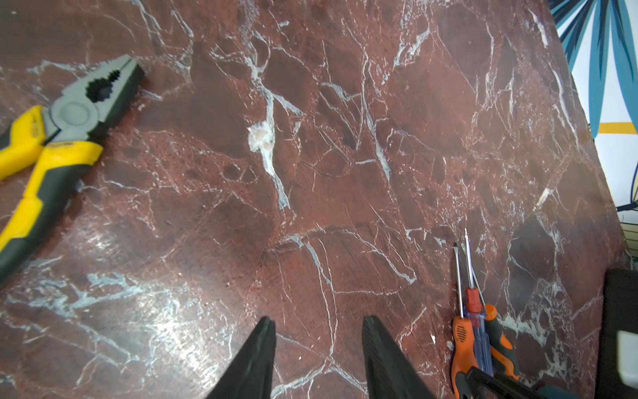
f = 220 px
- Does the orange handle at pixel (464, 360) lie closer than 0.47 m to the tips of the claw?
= yes
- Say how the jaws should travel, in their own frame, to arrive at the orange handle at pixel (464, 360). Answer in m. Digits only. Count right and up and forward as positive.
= 0.147, -0.150, 0.069
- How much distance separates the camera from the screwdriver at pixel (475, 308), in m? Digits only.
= 0.233
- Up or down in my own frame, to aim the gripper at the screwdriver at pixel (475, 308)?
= down
